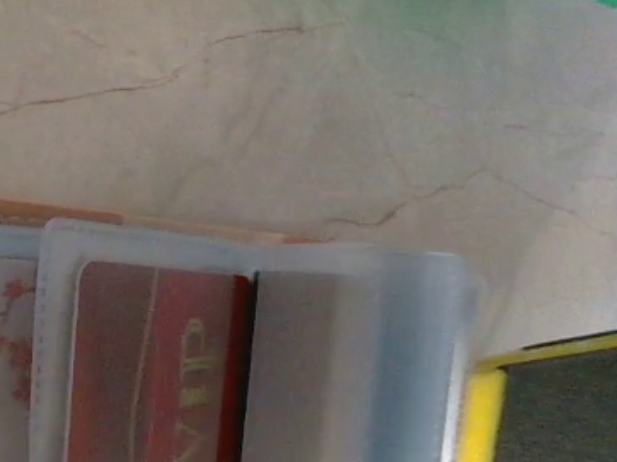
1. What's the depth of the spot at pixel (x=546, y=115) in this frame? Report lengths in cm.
23.5 cm
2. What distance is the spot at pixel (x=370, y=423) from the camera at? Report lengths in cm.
9.3 cm
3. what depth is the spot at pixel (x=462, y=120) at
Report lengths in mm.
203 mm
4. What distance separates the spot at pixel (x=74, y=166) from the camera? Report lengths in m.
0.119 m
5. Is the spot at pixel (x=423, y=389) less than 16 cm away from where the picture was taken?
yes
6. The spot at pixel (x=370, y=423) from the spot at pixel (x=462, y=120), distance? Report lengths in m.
0.129 m
